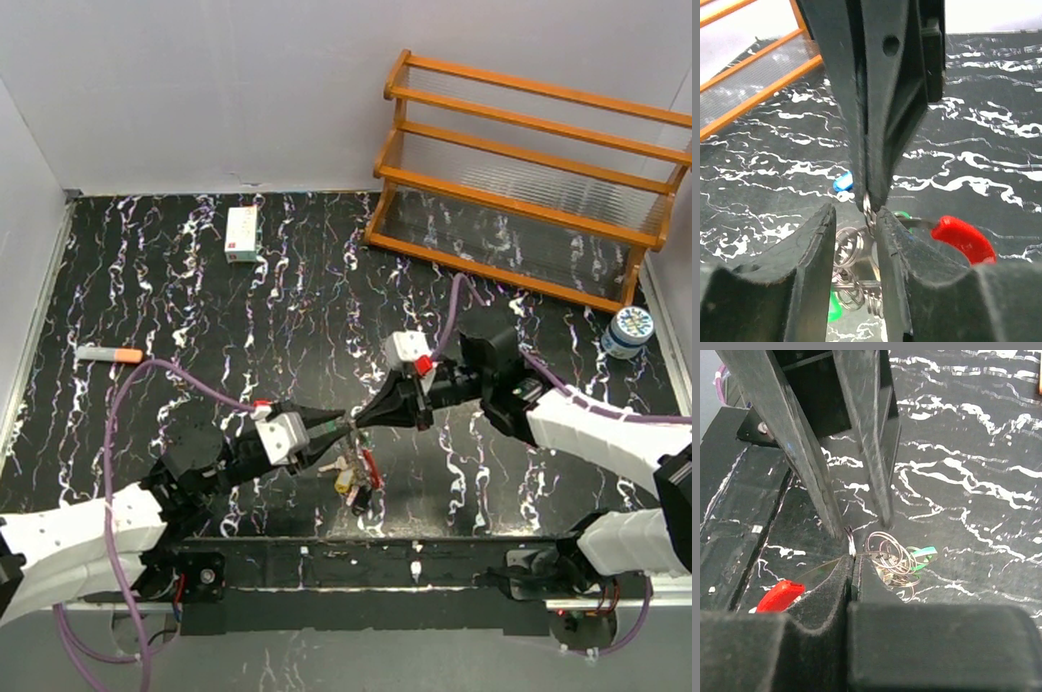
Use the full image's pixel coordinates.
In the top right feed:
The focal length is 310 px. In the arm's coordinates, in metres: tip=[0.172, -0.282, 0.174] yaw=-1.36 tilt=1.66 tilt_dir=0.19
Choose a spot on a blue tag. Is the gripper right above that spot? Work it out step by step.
Blue tag: pixel (843, 181)
Spot straight below the gripper: (896, 327)
Error right in the picture ≈ -0.051 m
Error up in the picture ≈ 0.173 m
Picture right, in the arm's axes = (cos(yaw), sin(yaw)) = (cos(-1.36), sin(-1.36)) = (0.209, -0.978)
Picture up, in the arm's axes = (-sin(yaw), cos(yaw)) = (0.978, 0.209)
Move = error right × picture right + error up × picture up = -0.051 × (0.209, -0.978) + 0.173 × (0.978, 0.209) = (0.159, 0.086) m
New position = tip + move = (0.172, -0.282) + (0.159, 0.086) = (0.331, -0.196) m
Length of the move = √(0.159² + 0.086²) = 0.181 m
Lined up (within 0.02 m)? 0.181 ≥ 0.02, so no
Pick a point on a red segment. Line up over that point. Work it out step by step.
Red segment: pixel (961, 239)
Spot straight below the gripper: (896, 327)
Error right in the picture ≈ 0.052 m
Error up in the picture ≈ 0.006 m
Picture right, in the arm's axes = (cos(yaw), sin(yaw)) = (cos(-1.36), sin(-1.36)) = (0.209, -0.978)
Picture up, in the arm's axes = (-sin(yaw), cos(yaw)) = (0.978, 0.209)
Move = error right × picture right + error up × picture up = 0.052 × (0.209, -0.978) + 0.006 × (0.978, 0.209) = (0.017, -0.050) m
New position = tip + move = (0.172, -0.282) + (0.017, -0.050) = (0.189, -0.332) m
Length of the move = √(0.017² + (-0.050)²) = 0.053 m
Lined up to begin with (within 0.02 m)? 0.053 ≥ 0.02, so no
